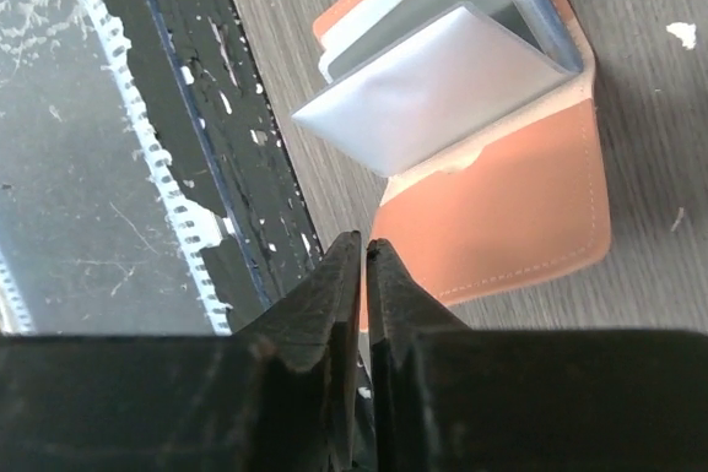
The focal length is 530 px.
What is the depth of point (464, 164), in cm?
19.9
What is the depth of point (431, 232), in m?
0.192
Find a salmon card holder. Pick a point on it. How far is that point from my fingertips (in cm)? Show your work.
Where the fingertips would meet: pixel (362, 249), depth ≈ 14.9 cm
Salmon card holder: pixel (457, 66), depth ≈ 17.3 cm
Ahead = object depth − fingertip depth = 17.3 − 14.9 = 2.4 cm
Right of the fingertips ≈ 3.0 cm
Down from the fingertips ≈ -5.6 cm
Straight-line distance = √(ahead² + right² + down²) = √(2.4² + 3.0² + (-5.6)²) = 6.8 cm
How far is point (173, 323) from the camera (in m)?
0.406
